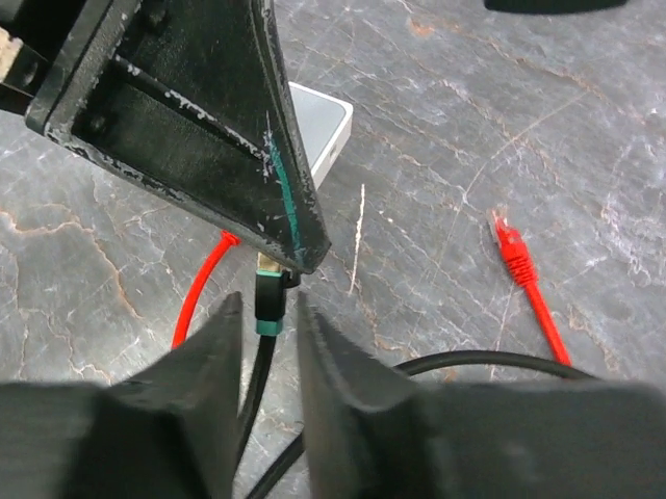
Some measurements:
How far across, left or right, is the red plug located at (511, 244) from the jaws?
Answer:
Just about 12.8 cm right.
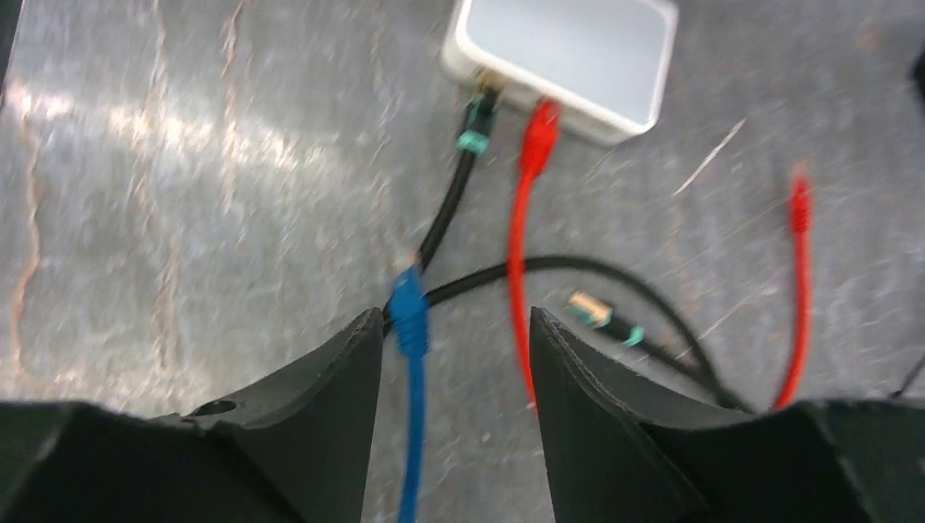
How far across, left or right, is the red plug located at (541, 135) from the jaws?
Answer:
Just about 3.8 cm right.
